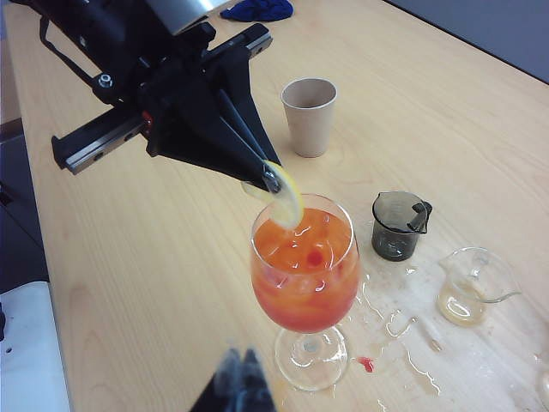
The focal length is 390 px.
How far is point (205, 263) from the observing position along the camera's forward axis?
47.4 cm

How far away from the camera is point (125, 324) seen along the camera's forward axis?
0.431 metres

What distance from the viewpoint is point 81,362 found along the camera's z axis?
1.338ft

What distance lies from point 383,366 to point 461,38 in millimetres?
666

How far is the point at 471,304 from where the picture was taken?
41.3cm

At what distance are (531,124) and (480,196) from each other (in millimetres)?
180

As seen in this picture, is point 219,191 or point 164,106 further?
point 219,191

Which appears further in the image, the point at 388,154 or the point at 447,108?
the point at 447,108

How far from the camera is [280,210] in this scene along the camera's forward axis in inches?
9.94

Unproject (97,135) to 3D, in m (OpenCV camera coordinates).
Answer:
(-0.096, -0.037, 0.207)

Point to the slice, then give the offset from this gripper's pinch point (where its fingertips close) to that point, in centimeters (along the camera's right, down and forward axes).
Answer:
(287,200), offset (1.4, -4.0, 14.7)

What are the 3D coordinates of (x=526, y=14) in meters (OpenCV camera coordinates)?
(0.403, -0.311, 0.635)

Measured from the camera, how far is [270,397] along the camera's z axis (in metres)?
0.369

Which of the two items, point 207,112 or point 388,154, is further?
point 388,154

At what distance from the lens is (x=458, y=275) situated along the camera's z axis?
43.6cm

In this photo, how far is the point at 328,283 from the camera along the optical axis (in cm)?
23.5

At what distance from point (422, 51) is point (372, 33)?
11.7cm

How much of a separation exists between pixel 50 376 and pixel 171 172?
0.300m
